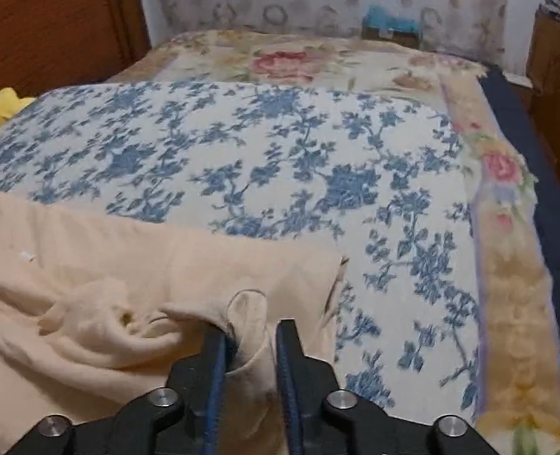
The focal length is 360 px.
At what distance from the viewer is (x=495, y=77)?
1155 millimetres

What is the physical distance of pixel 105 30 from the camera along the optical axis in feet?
3.832

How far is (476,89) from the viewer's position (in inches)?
41.71

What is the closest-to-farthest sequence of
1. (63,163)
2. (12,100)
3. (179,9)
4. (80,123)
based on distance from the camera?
1. (63,163)
2. (80,123)
3. (12,100)
4. (179,9)

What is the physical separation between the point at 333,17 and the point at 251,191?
6.542ft

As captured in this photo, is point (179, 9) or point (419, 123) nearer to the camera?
point (419, 123)

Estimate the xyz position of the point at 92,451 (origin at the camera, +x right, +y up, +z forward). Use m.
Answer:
(-0.039, -0.048, 0.059)

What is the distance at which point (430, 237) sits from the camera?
0.263m

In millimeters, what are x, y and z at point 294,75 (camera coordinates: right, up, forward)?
(55, 497, 1127)

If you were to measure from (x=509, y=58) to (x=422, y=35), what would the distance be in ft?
1.851

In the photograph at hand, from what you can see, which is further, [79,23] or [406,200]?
[79,23]

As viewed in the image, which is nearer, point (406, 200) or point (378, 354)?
point (378, 354)

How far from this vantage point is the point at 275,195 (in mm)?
300

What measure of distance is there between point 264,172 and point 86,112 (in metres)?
0.313

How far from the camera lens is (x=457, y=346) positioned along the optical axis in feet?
0.653

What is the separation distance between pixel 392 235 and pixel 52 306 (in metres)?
0.247

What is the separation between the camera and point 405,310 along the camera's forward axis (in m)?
0.221

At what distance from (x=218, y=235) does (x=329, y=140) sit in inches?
6.46

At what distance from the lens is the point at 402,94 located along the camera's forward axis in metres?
1.012

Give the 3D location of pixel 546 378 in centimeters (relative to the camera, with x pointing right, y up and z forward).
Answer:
(40.2, -21.8, 39.8)

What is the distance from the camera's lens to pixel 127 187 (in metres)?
0.318

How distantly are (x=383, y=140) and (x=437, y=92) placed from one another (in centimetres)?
85.6

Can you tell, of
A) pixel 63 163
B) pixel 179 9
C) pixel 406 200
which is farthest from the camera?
pixel 179 9
